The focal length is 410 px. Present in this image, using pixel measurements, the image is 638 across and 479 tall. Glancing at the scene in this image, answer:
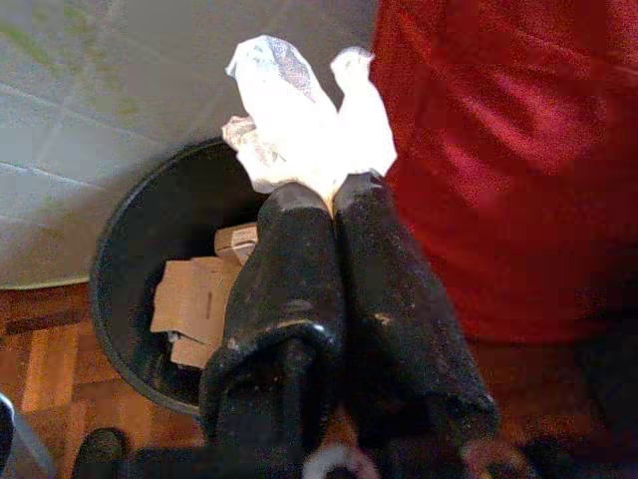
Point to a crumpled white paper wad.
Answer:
(298,115)

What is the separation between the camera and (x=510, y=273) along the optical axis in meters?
0.405

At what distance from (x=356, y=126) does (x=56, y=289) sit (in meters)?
0.747

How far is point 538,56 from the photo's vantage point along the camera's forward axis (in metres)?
0.203

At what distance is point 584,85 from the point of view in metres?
0.216

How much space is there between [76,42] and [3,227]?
31.6cm

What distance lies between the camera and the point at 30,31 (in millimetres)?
298

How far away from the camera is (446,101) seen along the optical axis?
249 mm

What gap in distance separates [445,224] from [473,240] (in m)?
0.037

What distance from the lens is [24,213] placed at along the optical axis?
0.485 m

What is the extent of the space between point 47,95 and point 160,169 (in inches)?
4.53

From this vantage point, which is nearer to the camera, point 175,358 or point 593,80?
point 593,80

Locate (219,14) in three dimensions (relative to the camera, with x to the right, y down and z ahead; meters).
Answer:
(-0.076, -0.173, 0.309)

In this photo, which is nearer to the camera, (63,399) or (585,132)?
(585,132)

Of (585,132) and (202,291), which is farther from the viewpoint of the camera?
(202,291)

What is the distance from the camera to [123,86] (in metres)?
0.351

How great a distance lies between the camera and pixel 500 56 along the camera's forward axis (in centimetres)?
20.9

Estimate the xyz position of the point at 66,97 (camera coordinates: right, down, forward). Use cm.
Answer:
(-22.2, -12.4, 35.2)
